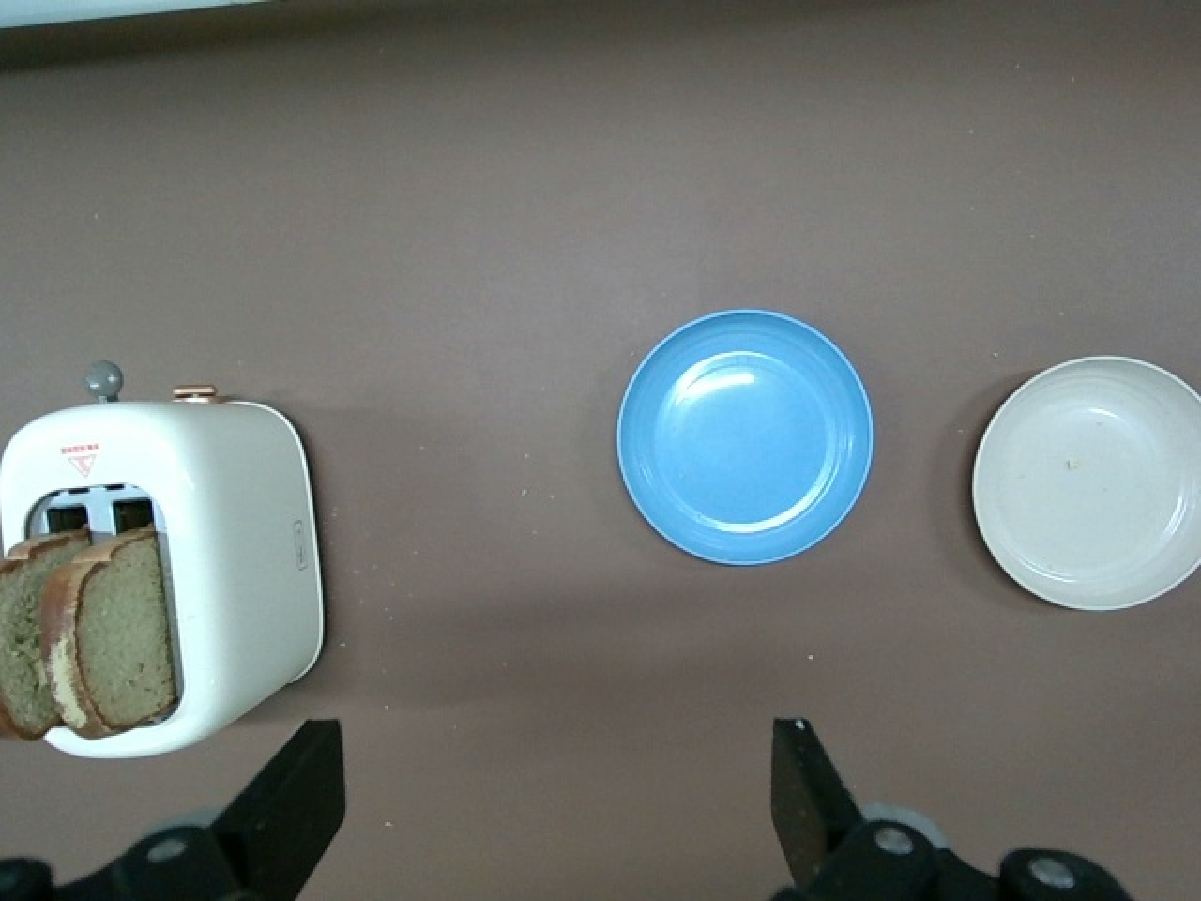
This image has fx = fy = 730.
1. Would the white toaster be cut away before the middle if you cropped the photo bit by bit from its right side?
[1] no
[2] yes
1
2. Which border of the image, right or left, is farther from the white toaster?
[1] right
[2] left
1
